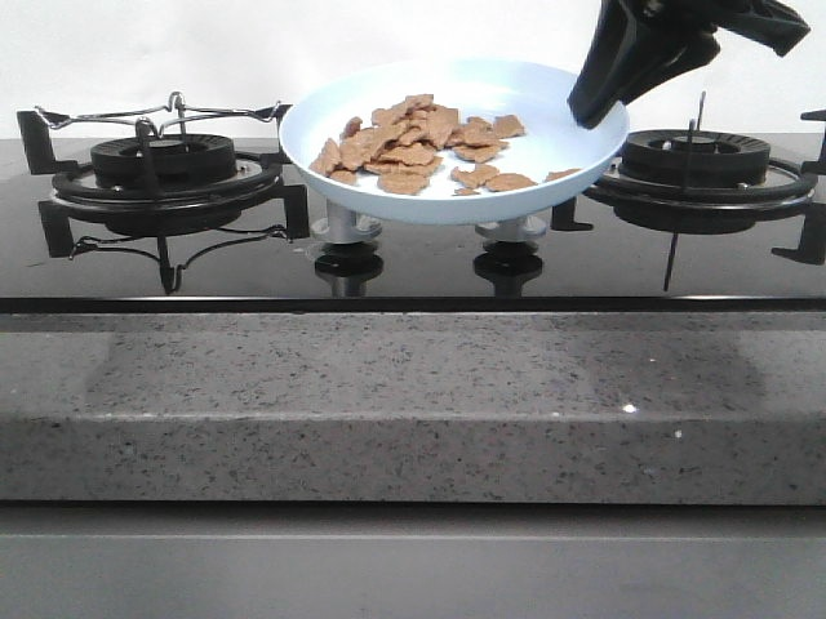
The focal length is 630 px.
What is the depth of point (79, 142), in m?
0.800
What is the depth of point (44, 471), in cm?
24.5
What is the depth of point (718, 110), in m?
0.766
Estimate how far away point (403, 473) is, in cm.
24.2
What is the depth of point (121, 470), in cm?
24.5
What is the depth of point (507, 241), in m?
0.350
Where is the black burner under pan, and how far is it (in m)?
(205, 156), 0.493 m
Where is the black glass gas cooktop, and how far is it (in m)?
(693, 218), 0.448 m
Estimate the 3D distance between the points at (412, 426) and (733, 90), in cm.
71.6
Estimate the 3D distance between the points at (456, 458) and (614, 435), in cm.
5.9
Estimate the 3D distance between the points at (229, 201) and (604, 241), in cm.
52.7
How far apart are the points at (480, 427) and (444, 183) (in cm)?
13.7
